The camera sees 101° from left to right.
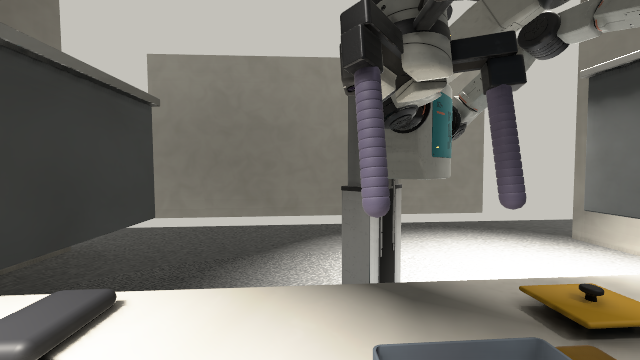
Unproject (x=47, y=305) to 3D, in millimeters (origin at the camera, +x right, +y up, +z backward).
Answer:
(-351, -162, -344)

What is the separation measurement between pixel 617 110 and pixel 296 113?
4.458 meters

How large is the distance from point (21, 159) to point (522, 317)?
1.127 metres

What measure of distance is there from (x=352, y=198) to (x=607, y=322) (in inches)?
26.32

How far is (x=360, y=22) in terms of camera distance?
0.165m

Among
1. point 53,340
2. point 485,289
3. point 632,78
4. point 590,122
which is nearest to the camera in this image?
point 53,340

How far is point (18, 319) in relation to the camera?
312 mm

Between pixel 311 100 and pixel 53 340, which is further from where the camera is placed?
pixel 311 100

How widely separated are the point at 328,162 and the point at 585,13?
463.4 centimetres

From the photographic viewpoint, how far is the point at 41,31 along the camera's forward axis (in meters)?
2.795

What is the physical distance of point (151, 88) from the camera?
502.6cm

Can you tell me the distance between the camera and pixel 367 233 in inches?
35.24

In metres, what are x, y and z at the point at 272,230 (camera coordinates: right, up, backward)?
(-0.723, -0.769, -4.067)

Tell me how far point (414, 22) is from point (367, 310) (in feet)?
1.157

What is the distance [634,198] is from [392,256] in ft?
3.992

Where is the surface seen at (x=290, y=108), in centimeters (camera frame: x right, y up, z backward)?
(-57.4, 139.2, -520.3)

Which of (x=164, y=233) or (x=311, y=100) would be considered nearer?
(x=164, y=233)

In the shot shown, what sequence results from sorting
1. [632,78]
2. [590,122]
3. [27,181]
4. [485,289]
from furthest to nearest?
[590,122], [632,78], [27,181], [485,289]

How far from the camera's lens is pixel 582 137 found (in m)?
3.371

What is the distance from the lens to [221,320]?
35.7 centimetres

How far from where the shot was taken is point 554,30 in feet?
2.428

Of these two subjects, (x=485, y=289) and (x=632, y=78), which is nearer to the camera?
(x=485, y=289)

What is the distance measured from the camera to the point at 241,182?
204.95 inches
